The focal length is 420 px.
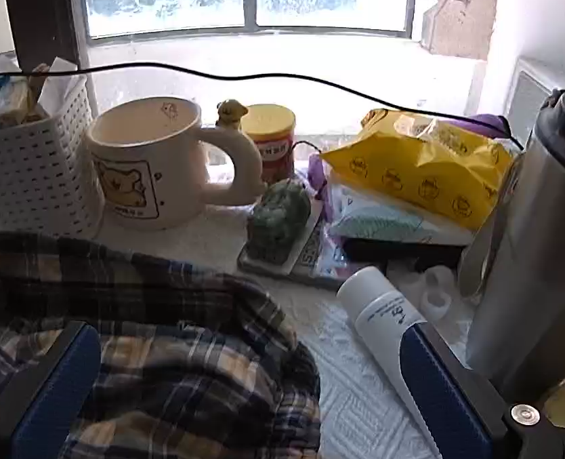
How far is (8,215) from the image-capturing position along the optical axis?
0.287m

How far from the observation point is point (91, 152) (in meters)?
0.297

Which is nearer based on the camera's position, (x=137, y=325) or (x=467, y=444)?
(x=467, y=444)

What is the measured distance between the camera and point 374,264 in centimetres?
28.4

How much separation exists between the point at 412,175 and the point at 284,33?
164.7 cm

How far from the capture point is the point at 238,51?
1711 mm

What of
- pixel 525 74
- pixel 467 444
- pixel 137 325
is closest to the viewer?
pixel 467 444

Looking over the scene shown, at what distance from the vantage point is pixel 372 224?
0.281m

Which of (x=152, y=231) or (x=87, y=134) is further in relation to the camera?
(x=152, y=231)

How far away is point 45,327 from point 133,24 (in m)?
1.764

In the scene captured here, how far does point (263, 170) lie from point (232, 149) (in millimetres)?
40

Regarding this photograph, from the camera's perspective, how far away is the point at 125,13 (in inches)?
61.65

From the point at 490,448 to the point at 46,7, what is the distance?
0.441m

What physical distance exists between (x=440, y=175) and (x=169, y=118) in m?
0.235

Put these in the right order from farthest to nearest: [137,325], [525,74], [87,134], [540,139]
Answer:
[525,74]
[87,134]
[137,325]
[540,139]

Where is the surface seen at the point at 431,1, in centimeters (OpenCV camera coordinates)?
(71.4, -104.4, 164.0)

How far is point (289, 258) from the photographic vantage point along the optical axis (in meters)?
0.295

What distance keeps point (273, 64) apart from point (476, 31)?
991 millimetres

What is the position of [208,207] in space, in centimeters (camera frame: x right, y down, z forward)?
(-6.4, -1.8, 35.4)

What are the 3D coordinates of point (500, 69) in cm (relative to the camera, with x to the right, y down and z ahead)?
(108.8, -76.6, 174.1)

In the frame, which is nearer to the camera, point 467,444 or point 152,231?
point 467,444

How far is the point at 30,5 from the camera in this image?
12.04 inches

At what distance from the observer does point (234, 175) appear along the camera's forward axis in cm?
32.7
